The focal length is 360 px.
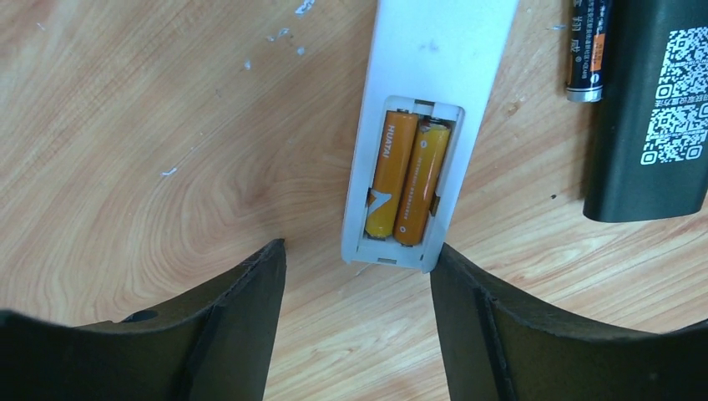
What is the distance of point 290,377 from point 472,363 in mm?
129

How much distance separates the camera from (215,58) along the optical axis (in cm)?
11.7

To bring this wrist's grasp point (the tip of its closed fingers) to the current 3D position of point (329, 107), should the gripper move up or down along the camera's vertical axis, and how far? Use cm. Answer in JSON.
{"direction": "up", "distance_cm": 5.1}

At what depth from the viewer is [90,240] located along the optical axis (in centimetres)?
15.2

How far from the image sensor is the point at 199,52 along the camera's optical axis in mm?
117

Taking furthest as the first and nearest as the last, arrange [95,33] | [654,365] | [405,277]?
[405,277]
[95,33]
[654,365]

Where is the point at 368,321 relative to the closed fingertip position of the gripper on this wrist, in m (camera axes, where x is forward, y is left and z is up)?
(0.022, -0.005, -0.038)

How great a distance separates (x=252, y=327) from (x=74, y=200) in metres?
0.101

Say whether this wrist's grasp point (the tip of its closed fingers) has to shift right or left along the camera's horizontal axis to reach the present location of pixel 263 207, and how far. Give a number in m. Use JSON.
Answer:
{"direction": "left", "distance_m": 0.037}

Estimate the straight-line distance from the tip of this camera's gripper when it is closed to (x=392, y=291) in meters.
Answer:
0.031

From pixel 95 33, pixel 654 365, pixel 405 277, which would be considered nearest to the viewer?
pixel 654 365

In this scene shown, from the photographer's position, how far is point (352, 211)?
123mm

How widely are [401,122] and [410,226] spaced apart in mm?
36

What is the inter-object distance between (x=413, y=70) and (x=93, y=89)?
0.356ft

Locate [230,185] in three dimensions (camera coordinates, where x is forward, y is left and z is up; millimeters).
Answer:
(139, 50, 7)

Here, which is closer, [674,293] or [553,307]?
[553,307]

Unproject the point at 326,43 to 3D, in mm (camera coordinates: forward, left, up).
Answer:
(115, 11, 51)

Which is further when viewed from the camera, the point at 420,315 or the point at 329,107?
the point at 420,315

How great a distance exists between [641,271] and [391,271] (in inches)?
4.32

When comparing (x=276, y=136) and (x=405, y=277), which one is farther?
(x=405, y=277)

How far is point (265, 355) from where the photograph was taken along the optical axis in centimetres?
11.7

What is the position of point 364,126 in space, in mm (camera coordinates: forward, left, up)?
(109, -1, 23)

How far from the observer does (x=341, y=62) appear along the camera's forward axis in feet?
0.386

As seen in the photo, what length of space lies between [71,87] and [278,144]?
7.2 cm

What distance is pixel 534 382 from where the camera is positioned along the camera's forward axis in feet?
0.201

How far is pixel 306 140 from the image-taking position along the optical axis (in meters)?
0.130

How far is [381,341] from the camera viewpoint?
0.583ft
